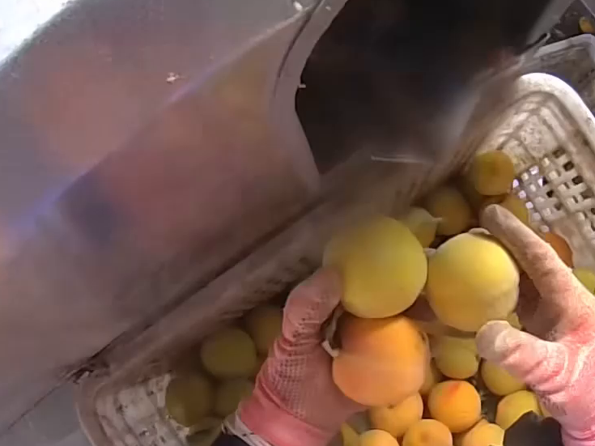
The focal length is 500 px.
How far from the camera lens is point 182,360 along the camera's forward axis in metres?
0.546

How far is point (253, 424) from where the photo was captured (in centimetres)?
30.5

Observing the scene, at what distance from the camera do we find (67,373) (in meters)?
0.313

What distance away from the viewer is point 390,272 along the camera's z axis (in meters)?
0.284

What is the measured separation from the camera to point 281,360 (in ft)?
0.981

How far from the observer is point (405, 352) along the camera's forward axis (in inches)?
11.20

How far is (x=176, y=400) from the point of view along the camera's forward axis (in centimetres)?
51.2

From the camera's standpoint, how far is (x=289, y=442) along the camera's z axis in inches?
11.97
